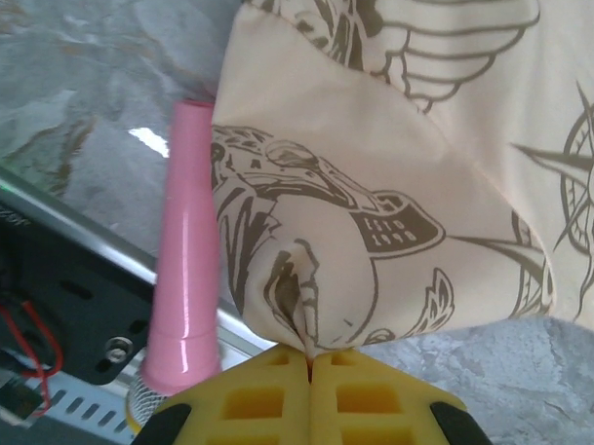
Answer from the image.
the cloth located at (301, 312) distance from lens - 0.09 m
pixel (574, 378)/pixel (330, 355) closer to camera - pixel (330, 355)
pixel (76, 235) distance from lens - 0.18 m
pixel (266, 295) depth estimate - 0.09 m
pixel (563, 417) z-depth - 0.28 m
camera-to-pixel (85, 62) distance - 0.15 m
pixel (211, 364) depth estimate - 0.19 m
the cloth located at (301, 312) / pixel (574, 378) distance - 0.27 m
